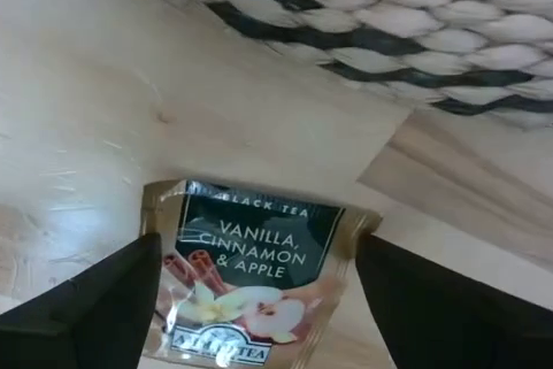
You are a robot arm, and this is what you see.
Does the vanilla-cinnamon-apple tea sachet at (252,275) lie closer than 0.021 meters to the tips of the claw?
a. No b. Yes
b.
